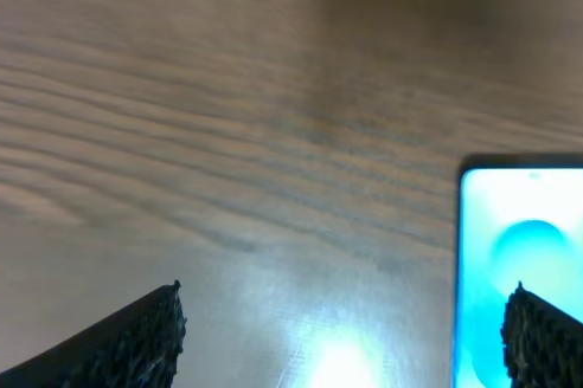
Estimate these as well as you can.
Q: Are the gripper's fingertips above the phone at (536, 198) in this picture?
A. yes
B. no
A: B. no
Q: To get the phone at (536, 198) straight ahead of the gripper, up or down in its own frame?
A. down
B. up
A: A. down
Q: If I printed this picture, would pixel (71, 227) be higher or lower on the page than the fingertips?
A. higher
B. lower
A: A. higher
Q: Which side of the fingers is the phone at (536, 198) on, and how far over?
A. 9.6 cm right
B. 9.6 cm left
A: A. 9.6 cm right
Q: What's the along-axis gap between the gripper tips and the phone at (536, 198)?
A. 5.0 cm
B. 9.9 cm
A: B. 9.9 cm
